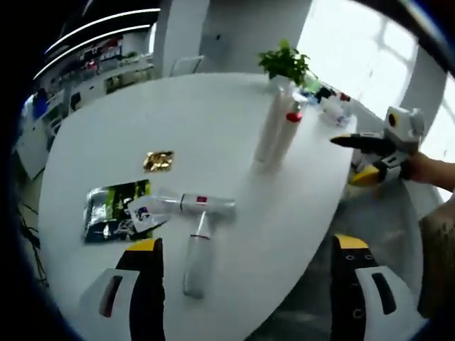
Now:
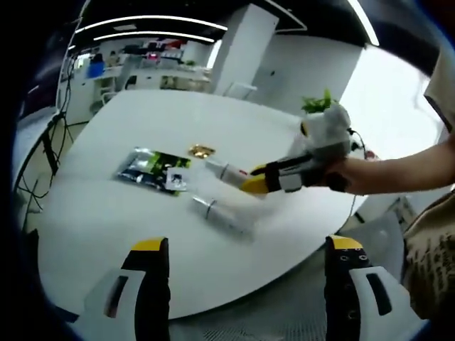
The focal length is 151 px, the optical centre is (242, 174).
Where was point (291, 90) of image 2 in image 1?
[242, 49]
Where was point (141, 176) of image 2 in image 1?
[106, 227]
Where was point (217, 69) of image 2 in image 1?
[159, 50]
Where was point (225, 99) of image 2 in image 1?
[173, 79]
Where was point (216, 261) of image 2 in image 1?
[223, 296]
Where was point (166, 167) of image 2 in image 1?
[126, 203]
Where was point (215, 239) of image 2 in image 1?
[212, 274]
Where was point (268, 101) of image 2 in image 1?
[220, 66]
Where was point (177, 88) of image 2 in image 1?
[124, 85]
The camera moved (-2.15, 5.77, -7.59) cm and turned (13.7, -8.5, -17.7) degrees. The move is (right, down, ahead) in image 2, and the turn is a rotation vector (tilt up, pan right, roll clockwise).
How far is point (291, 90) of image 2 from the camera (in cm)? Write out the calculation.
Same point in image 1: (242, 49)
Lens distortion: too large to triangulate
Depth by eye ≈ 256.5 cm
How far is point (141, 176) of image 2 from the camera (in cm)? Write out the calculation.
Same point in image 1: (106, 227)
Lens distortion: too large to triangulate
Depth by eye ≈ 25.6 cm
